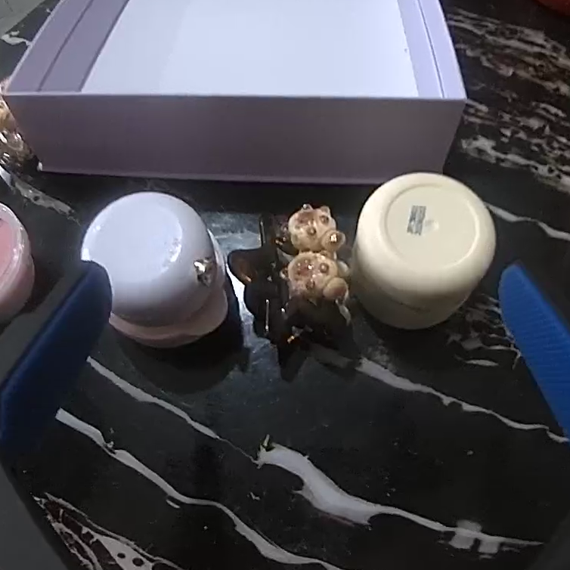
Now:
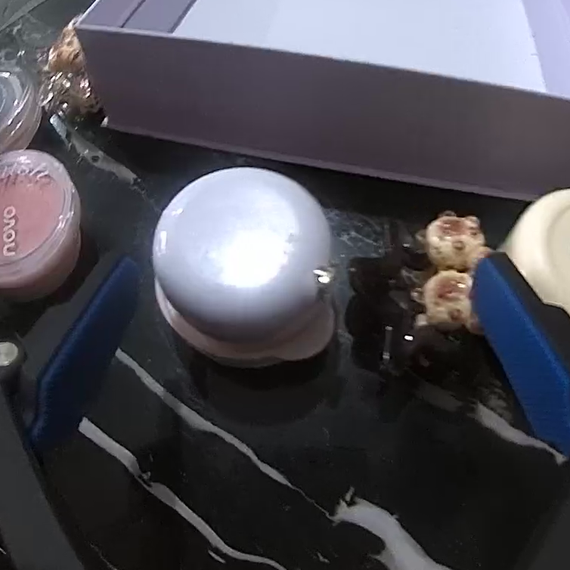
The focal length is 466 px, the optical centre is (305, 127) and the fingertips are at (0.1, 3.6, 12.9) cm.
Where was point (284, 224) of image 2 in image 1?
[171, 232]
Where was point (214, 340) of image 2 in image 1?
[137, 326]
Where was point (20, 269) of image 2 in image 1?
out of view
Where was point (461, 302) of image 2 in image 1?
[314, 275]
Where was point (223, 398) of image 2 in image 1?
[160, 375]
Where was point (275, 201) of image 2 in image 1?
[165, 215]
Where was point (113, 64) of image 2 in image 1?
[37, 121]
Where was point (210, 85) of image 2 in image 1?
[114, 129]
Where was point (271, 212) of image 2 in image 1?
[161, 224]
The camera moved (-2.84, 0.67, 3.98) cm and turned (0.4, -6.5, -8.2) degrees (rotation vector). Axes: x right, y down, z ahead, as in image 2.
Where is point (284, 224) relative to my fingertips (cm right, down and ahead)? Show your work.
Same point in image 1: (171, 232)
Lens distortion: too large to triangulate
Estimated depth ~ 11.8 cm
Right of the camera = (x - centre x) * depth / focal length = (284 - 305) * 11.8 / 466 = -0.5 cm
Down from the camera = (y - centre y) * depth / focal length = (224 - 127) * 11.8 / 466 = 2.5 cm
Offset = (right, down, depth) - fingertips = (-0.5, 2.5, 11.8) - (0.1, 3.6, 12.9) = (-0.6, -1.1, -1.1) cm
If I closed now, would that point be between the fingertips? maybe
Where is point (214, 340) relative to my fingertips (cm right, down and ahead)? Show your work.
Same point in image 1: (137, 326)
Lens distortion: too large to triangulate
Estimated depth ~ 12.0 cm
Right of the camera ~ -2.6 cm
Down from the camera ~ 6.0 cm
Offset = (right, down, depth) - fingertips = (-2.6, 6.0, 12.0) - (0.1, 3.6, 12.9) = (-2.7, 2.4, -0.9) cm
If I closed now, would that point be between the fingertips? no
